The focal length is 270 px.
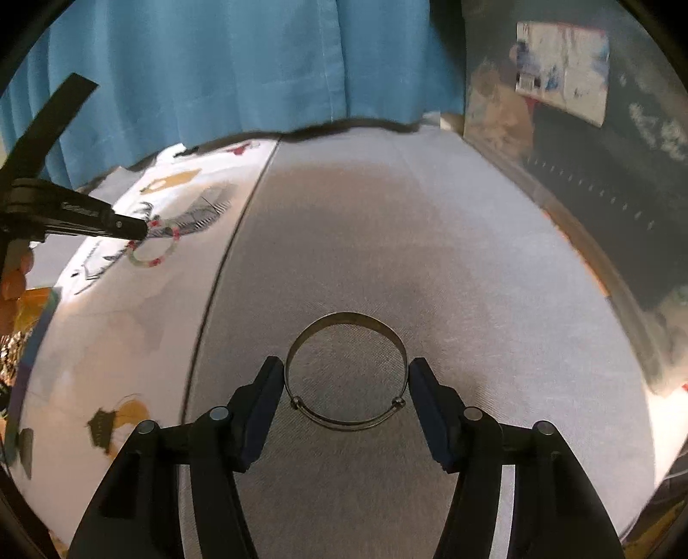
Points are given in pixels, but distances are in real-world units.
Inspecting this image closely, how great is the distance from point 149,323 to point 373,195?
24.5 cm

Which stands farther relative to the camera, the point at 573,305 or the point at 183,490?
the point at 573,305

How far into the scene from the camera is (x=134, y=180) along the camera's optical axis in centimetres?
39.3

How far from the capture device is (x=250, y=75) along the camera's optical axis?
31.3 centimetres

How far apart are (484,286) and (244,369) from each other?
17.5 cm

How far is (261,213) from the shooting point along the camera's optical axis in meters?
0.252

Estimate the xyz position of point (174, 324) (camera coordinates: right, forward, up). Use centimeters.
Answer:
(-12.5, 16.4, -2.4)

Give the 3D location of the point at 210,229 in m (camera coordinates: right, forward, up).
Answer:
(-0.136, 0.239, 0.062)

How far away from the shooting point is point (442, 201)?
0.257 metres

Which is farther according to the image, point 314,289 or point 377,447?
point 314,289

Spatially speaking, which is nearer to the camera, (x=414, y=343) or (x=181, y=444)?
(x=181, y=444)

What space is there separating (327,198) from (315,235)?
6.7 centimetres

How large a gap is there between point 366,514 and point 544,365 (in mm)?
140

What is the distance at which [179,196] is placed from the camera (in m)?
0.301

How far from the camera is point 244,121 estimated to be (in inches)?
15.08

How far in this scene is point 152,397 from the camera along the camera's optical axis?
126mm

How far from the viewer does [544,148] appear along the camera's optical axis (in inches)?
8.79
